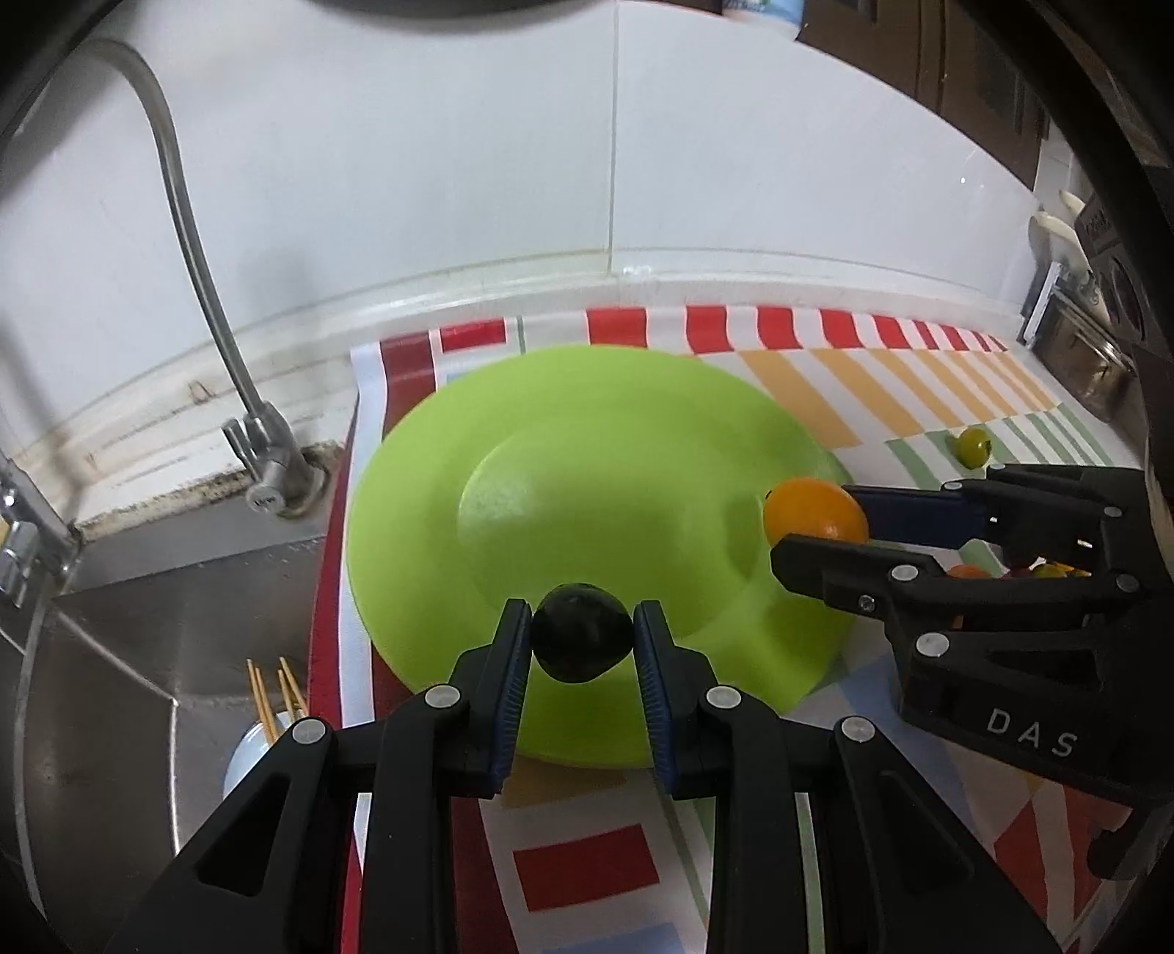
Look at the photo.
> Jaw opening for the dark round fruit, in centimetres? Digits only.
2.7
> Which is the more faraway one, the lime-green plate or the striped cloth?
lime-green plate
